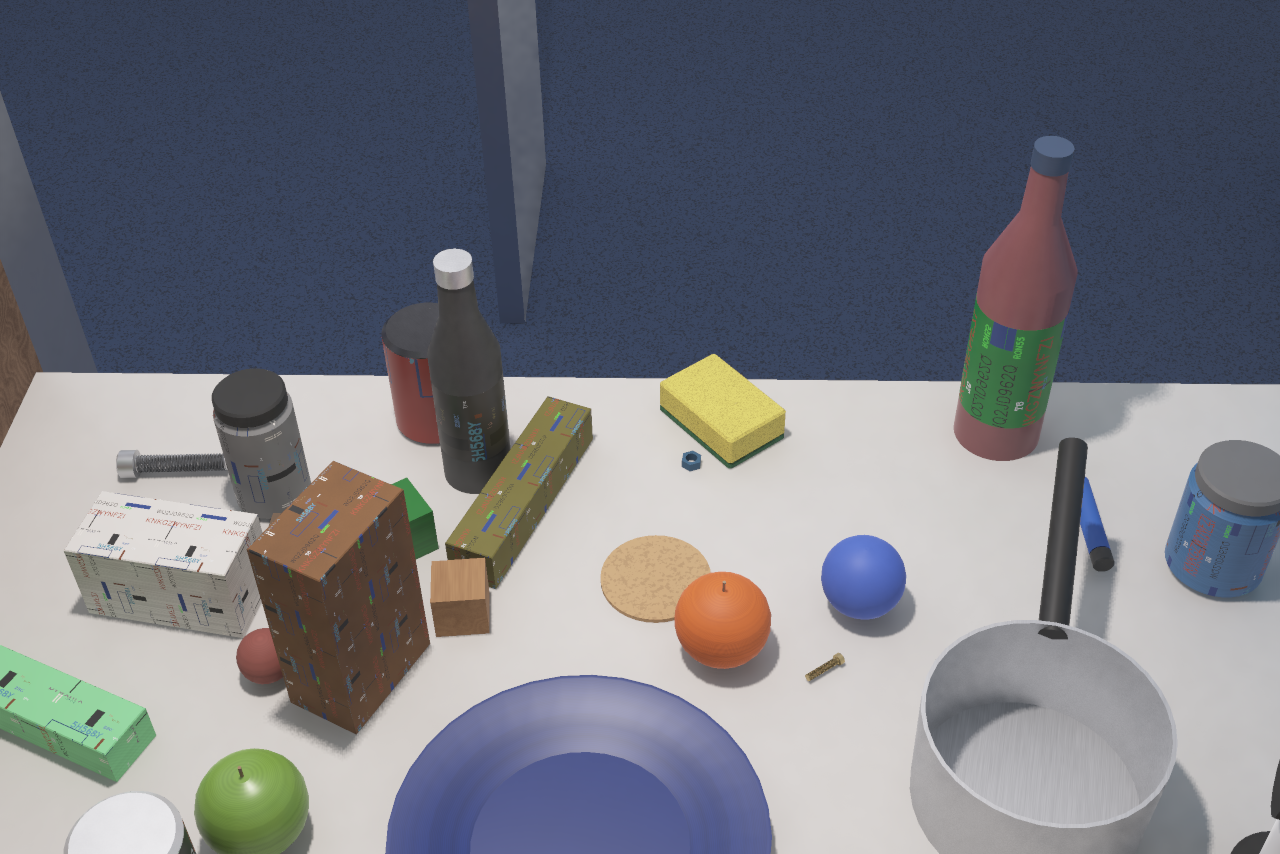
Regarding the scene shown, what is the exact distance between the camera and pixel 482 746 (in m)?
1.120

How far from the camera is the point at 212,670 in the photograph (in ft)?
3.907

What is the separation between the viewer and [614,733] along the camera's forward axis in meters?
1.132

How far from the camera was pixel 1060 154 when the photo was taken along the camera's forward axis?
1156 mm

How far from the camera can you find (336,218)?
10.050 ft

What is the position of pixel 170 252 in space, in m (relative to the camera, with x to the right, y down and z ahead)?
(-0.919, -0.342, 2.989)

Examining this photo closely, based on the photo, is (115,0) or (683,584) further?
(115,0)

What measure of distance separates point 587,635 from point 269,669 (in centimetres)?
24.6

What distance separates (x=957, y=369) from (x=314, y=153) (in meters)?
1.439

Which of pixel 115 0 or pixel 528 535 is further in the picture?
pixel 115 0

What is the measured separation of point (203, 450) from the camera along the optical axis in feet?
4.491

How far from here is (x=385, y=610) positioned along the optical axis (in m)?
1.120

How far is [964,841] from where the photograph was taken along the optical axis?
3.377ft

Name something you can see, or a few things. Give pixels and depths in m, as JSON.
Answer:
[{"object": "sponge", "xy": [722, 410], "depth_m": 1.346}, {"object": "jar", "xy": [260, 441], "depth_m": 1.238}]

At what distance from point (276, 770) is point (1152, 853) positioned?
610 millimetres

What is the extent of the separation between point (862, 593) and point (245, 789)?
475mm

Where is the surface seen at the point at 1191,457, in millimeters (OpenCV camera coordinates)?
(486, 27, 1345)

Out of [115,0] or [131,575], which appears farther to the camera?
[115,0]
